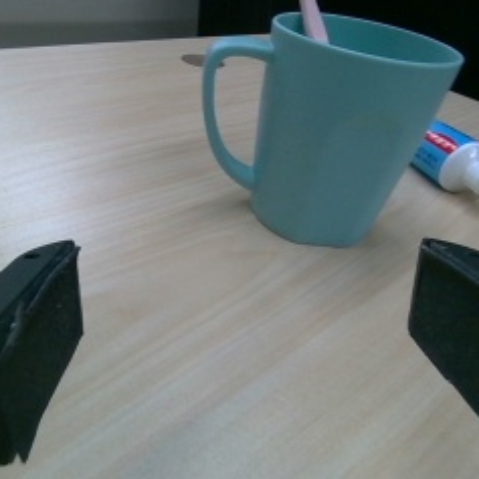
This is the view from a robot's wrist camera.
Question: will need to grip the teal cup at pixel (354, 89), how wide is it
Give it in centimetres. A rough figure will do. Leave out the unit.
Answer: 11

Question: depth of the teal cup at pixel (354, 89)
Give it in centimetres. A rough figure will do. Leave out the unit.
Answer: 18

